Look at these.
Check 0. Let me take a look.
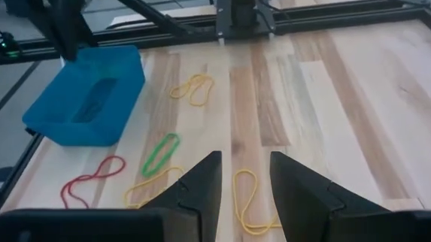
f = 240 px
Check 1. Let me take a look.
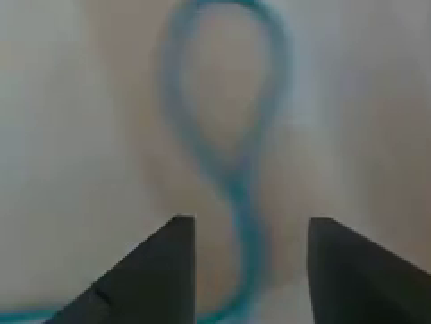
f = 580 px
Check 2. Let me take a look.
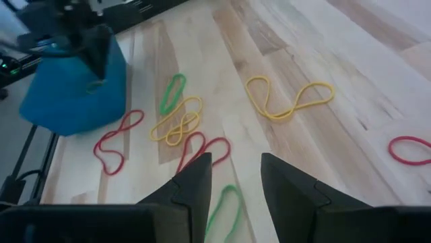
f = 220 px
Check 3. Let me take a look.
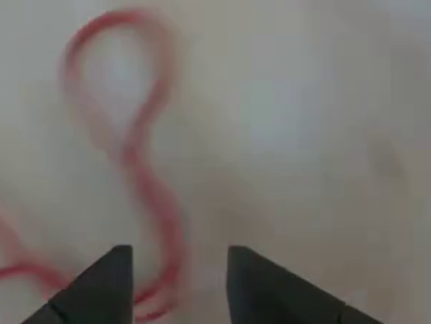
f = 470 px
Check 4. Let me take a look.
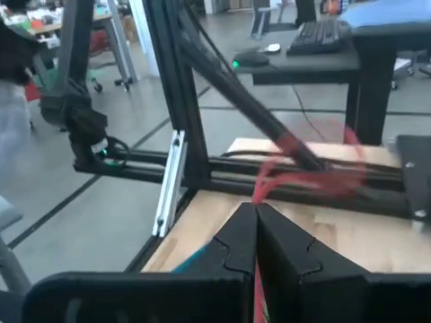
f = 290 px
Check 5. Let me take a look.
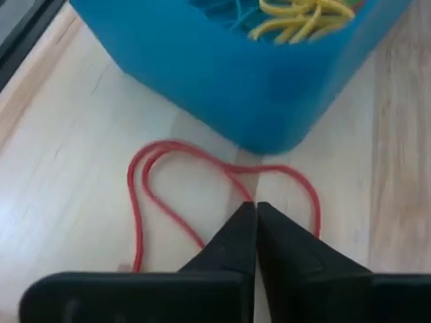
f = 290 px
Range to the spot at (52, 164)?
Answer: Around 129mm.
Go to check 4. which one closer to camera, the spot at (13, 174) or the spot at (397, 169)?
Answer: The spot at (397, 169).
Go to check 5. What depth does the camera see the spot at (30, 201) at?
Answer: Around 123mm.
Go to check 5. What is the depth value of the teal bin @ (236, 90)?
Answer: Around 89mm.
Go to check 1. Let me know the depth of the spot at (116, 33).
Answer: Around 133mm.
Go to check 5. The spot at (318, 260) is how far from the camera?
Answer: Around 62mm.
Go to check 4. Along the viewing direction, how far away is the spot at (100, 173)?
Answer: Around 565mm.
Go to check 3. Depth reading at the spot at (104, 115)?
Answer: Around 125mm.
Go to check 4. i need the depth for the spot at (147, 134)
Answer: Around 2574mm.
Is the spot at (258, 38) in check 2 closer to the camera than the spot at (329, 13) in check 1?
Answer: No.
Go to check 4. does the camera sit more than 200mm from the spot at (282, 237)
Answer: No.
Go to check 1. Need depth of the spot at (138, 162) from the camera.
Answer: Around 135mm.
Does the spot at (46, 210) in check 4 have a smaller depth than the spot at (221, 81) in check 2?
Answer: No.
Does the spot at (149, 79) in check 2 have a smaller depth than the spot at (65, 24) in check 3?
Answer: No.
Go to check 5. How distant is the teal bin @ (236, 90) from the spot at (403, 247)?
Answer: Around 79mm.
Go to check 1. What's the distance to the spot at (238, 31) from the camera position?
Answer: Around 134mm.
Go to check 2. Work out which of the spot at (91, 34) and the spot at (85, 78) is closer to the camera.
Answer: The spot at (91, 34).
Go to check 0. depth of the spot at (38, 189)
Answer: Around 354mm.
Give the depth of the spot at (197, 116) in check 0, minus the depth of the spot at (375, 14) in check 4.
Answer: -339mm.
